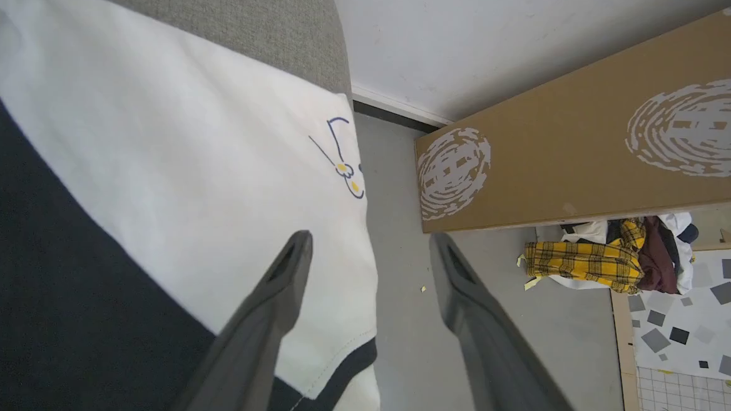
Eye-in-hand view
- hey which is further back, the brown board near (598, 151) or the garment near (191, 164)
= brown board
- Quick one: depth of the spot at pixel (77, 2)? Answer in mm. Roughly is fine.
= 138
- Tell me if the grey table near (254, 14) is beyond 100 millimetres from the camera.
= Yes.
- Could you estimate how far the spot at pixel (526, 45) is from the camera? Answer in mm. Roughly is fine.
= 513
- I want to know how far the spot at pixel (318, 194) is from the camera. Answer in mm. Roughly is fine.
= 214
